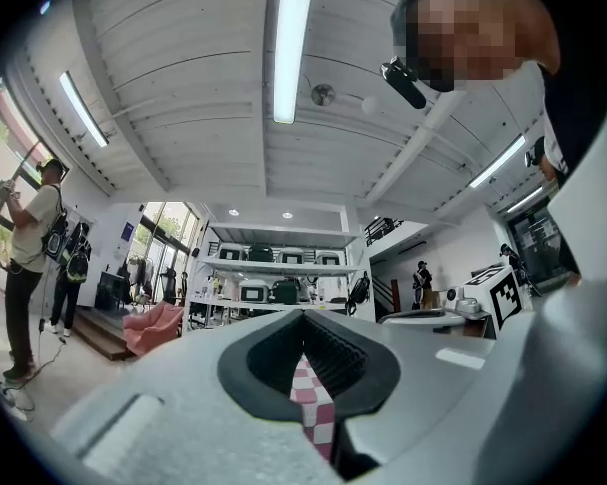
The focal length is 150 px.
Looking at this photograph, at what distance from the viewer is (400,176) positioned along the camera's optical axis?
2157 mm

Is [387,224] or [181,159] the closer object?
[181,159]

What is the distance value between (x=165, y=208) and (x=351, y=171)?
19.758 ft

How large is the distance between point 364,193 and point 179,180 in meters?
3.448

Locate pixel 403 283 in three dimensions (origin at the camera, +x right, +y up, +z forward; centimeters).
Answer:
(373.0, -155.9, 497.7)

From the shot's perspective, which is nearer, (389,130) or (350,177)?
(389,130)

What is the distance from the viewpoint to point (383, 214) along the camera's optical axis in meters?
2.848

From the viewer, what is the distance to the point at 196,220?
21.443 ft

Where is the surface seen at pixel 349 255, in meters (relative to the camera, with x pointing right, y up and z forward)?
(0.721, -0.207, 2.308)

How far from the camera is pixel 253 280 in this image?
1.543 meters

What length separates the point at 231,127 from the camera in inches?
56.39

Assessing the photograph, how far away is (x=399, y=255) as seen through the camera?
528.8 centimetres

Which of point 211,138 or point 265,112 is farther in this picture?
point 211,138

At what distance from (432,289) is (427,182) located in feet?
11.520

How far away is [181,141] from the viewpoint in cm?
146.8

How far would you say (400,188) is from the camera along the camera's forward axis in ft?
7.987

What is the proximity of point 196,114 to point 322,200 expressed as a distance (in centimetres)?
223.6

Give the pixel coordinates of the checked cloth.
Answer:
(313, 404)
